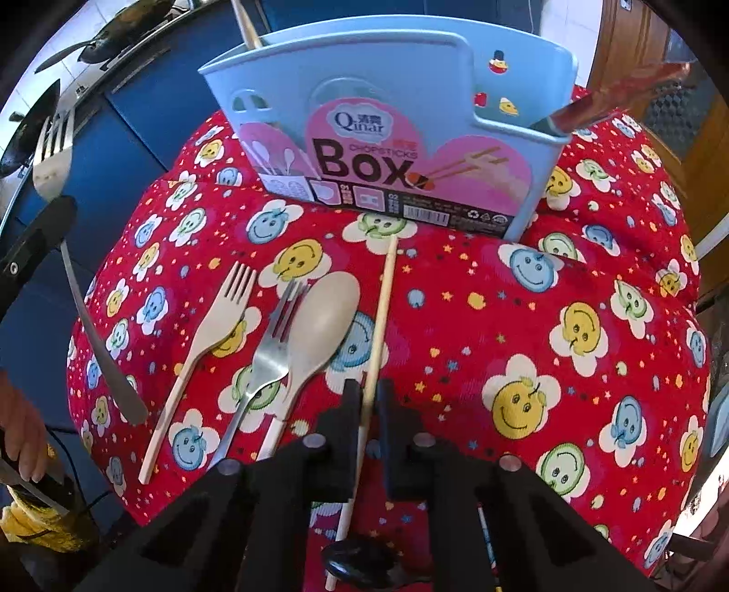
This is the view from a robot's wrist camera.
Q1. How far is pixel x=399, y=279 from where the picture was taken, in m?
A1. 0.140

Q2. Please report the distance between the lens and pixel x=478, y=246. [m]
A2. 0.141

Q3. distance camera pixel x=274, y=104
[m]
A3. 0.104

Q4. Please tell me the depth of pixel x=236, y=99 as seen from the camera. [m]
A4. 0.106

